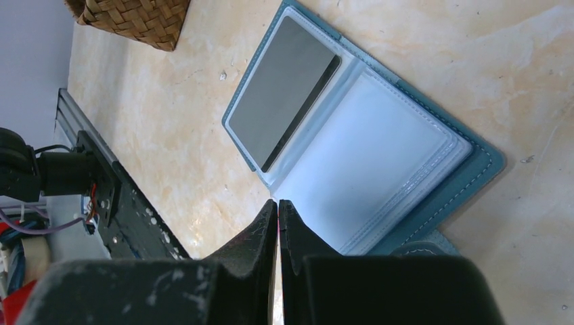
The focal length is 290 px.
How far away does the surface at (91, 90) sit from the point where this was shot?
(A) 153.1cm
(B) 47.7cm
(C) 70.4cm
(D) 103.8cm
B
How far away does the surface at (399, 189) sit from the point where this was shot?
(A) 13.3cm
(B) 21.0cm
A
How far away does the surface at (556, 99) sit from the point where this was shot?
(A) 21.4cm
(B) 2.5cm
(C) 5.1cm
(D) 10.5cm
D
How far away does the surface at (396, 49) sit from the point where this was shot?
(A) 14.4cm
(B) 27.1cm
A
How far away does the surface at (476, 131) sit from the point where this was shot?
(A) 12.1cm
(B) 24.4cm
A
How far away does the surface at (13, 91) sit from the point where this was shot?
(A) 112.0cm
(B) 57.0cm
B
